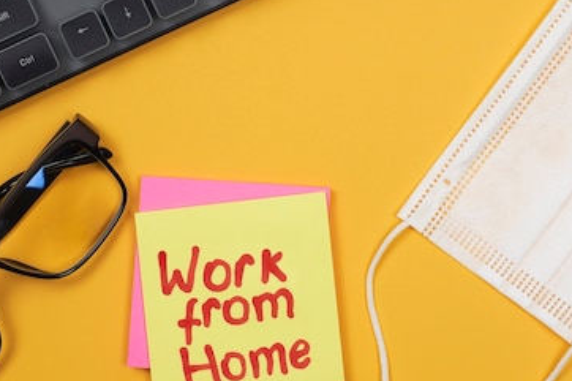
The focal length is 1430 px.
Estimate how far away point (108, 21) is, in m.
0.535
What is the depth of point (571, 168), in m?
0.545
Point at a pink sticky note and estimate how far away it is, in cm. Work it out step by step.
Location: (180, 199)
Edges: (127, 362), (225, 181)
Apparent size = √((225 − 127)² + (362 − 181)²) = 206 px
Actual size ≈ 8.1 cm
Depth = focal length × actual size ÷ apparent size = 1430 × 8.1 ÷ 206 = 56.2 cm
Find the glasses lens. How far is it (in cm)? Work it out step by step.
Location: (60, 214)
Edges: (11, 264), (103, 163)
Apparent size = √((103 − 11)² + (264 − 163)²) = 137 px
Actual size ≈ 5.4 cm
Depth = focal length × actual size ÷ apparent size = 1430 × 5.4 ÷ 137 = 56.4 cm
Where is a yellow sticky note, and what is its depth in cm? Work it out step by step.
Location: (240, 298)
Edges: (149, 339), (331, 255)
Apparent size = √((331 − 149)² + (339 − 255)²) = 200 px
Actual size ≈ 7.8 cm
Depth = focal length × actual size ÷ apparent size = 1430 × 7.8 ÷ 200 = 55.8 cm
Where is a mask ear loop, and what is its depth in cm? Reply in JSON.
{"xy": [387, 364], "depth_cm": 55.6}
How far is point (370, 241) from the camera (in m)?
0.556
